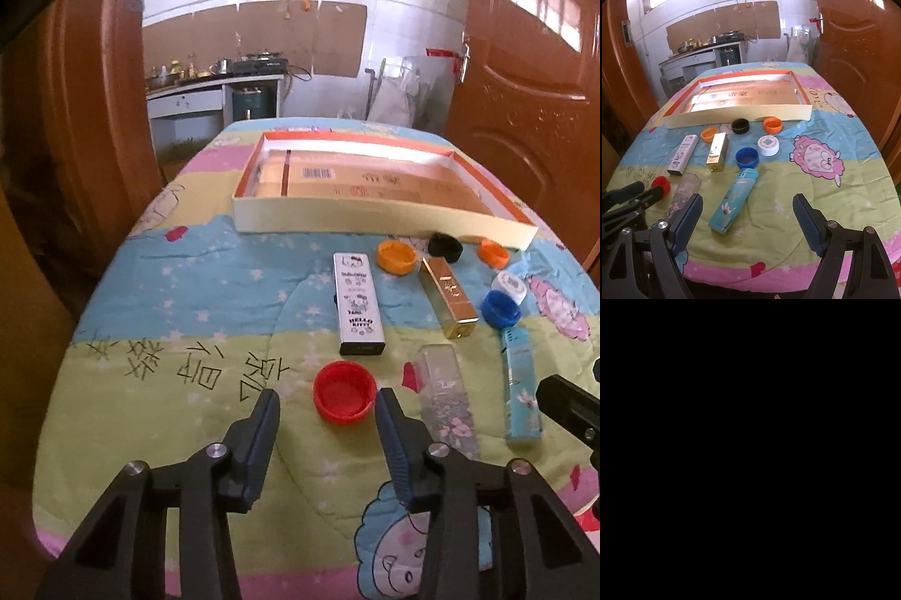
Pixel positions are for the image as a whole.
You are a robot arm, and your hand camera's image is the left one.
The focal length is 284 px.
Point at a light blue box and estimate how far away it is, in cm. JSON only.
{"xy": [521, 383], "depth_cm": 14.0}
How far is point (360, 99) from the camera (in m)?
1.579
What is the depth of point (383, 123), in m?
1.251
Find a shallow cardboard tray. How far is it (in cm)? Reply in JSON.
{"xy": [377, 217], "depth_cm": 21.9}
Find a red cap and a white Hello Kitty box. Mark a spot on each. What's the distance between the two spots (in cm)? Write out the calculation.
Red cap: pixel (344, 390), depth ≈ 14.1 cm
White Hello Kitty box: pixel (358, 302), depth ≈ 17.0 cm
Offset in the image plane ≈ 4.7 cm
Depth offset = 17.0 - 14.1 = 2.9 cm
Total distance = sqrt(offset in the image plane^2 + depth offset^2) = sqrt(4.7^2 + 2.9^2) = 5.5 cm
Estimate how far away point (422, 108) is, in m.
1.269
